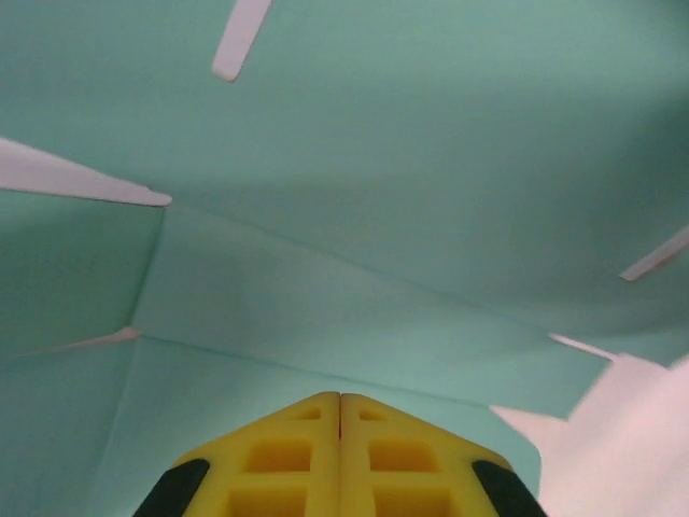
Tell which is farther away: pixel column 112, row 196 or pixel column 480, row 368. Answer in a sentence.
Between pixel column 112, row 196 and pixel column 480, row 368, the one lying at greater depth is pixel column 480, row 368.
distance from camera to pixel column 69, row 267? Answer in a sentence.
Looking through the camera, pixel column 69, row 267 is about 9.7 centimetres away.
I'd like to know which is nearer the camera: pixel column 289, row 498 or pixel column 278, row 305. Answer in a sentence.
Measured from the camera, the closer of pixel column 289, row 498 and pixel column 278, row 305 is pixel column 289, row 498.
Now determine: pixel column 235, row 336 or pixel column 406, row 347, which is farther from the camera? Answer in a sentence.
Comparing how far pixel column 235, row 336 and pixel column 406, row 347 are from the camera, the farther is pixel column 406, row 347.
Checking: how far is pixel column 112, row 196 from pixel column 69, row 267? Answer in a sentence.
The actual distance between pixel column 112, row 196 and pixel column 69, row 267 is close to 1.9 centimetres.
